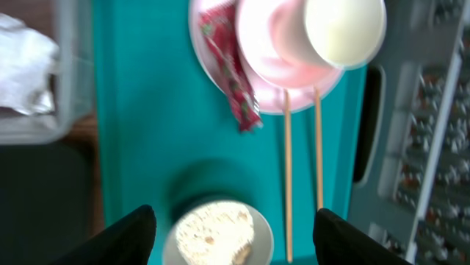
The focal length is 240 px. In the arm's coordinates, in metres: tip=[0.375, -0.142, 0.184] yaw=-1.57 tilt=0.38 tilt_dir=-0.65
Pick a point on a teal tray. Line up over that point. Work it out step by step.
Teal tray: pixel (178, 155)
Where the gripper would land: (196, 137)
Error right in the picture ≈ -0.020 m
Error up in the picture ≈ -0.021 m
Picture right, in the arm's axes = (cos(yaw), sin(yaw)) = (cos(-1.57), sin(-1.57)) = (0.001, -1.000)
Picture up, in the arm's axes = (-sin(yaw), cos(yaw)) = (1.000, 0.001)
Move = error right × picture right + error up × picture up = -0.020 × (0.001, -1.000) + (-0.021) × (1.000, 0.001) = (-0.021, 0.020) m
New position = tip + move = (0.375, -0.142) + (-0.021, 0.020) = (0.354, -0.122) m
Distance to move = √((-0.021)² + 0.020²) = 0.029 m
Lined up already (within 0.02 m)? 0.029 ≥ 0.02, so no
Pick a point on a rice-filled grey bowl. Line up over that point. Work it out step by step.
Rice-filled grey bowl: pixel (266, 242)
Where the gripper would land: (196, 137)
Error right in the picture ≈ 0.077 m
Error up in the picture ≈ -0.120 m
Picture right, in the arm's axes = (cos(yaw), sin(yaw)) = (cos(-1.57), sin(-1.57)) = (0.001, -1.000)
Picture up, in the arm's axes = (-sin(yaw), cos(yaw)) = (1.000, 0.001)
Move = error right × picture right + error up × picture up = 0.077 × (0.001, -1.000) + (-0.120) × (1.000, 0.001) = (-0.120, -0.077) m
New position = tip + move = (0.375, -0.142) + (-0.120, -0.077) = (0.255, -0.219) m
Distance to move = √((-0.120)² + (-0.077)²) = 0.143 m
Lined up already (within 0.02 m)? 0.143 ≥ 0.02, so no
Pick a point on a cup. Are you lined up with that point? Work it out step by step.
Cup: pixel (328, 32)
Where the gripper would land: (196, 137)
Error right in the picture ≈ 0.099 m
Error up in the picture ≈ 0.099 m
Picture right, in the arm's axes = (cos(yaw), sin(yaw)) = (cos(-1.57), sin(-1.57)) = (0.001, -1.000)
Picture up, in the arm's axes = (-sin(yaw), cos(yaw)) = (1.000, 0.001)
Move = error right × picture right + error up × picture up = 0.099 × (0.001, -1.000) + 0.099 × (1.000, 0.001) = (0.099, -0.099) m
New position = tip + move = (0.375, -0.142) + (0.099, -0.099) = (0.474, -0.241) m
Distance to move = √(0.099² + (-0.099)²) = 0.140 m
Lined up (within 0.02 m)? 0.140 ≥ 0.02, so no
